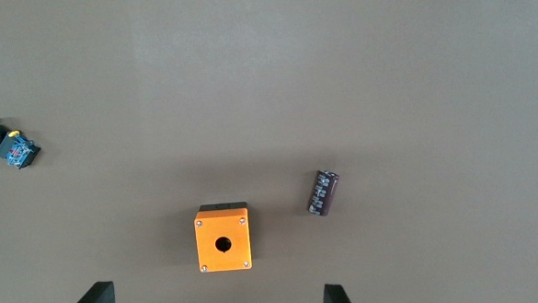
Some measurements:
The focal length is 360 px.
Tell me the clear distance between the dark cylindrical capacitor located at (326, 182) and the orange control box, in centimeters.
About 9 cm
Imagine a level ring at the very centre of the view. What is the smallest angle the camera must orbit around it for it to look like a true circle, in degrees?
About 10°
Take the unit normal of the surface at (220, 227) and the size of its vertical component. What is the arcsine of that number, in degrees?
About 87°
